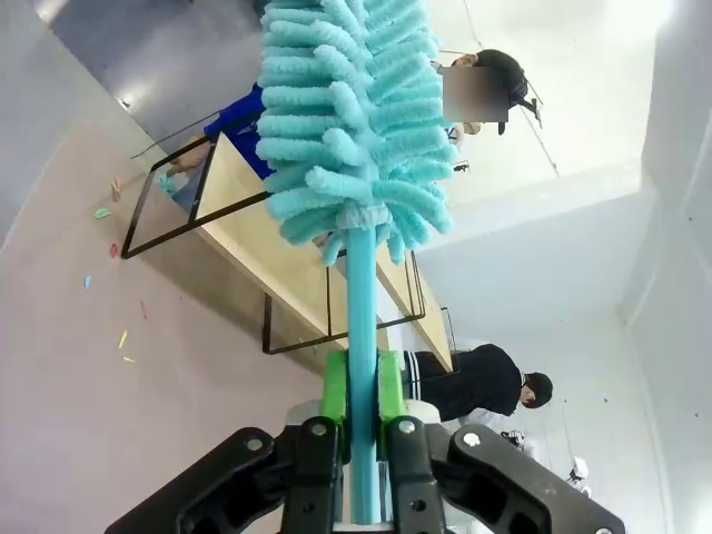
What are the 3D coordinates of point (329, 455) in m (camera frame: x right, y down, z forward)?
(-0.007, 0.046, 0.096)

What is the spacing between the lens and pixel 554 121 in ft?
6.651

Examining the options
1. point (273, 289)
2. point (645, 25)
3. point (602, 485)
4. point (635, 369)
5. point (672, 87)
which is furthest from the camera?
point (635, 369)

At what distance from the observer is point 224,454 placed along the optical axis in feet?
0.305

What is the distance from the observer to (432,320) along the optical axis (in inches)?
36.96

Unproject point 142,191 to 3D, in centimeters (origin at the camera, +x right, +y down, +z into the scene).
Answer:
(-36.8, -14.0, 61.8)

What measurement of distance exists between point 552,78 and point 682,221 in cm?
127.7

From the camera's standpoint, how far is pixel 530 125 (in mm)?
2076

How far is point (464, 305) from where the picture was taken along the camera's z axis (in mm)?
3259

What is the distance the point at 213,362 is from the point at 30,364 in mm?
360

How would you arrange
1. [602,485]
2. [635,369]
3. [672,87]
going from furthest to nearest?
[635,369] > [602,485] > [672,87]

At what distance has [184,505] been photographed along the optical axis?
0.076m

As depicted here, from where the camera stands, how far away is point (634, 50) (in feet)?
5.212

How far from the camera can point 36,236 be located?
40.3 cm

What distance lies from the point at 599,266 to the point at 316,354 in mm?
2650

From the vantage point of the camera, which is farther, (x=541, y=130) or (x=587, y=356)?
(x=587, y=356)

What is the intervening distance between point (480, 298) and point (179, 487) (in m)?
3.268

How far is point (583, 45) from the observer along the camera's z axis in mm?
1649

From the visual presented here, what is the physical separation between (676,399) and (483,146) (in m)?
2.461

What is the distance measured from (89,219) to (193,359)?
29.2cm

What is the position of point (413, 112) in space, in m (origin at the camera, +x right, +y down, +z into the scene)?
(0.018, -0.052, 0.123)

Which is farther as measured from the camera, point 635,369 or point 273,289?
point 635,369

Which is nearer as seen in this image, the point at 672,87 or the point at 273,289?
the point at 273,289
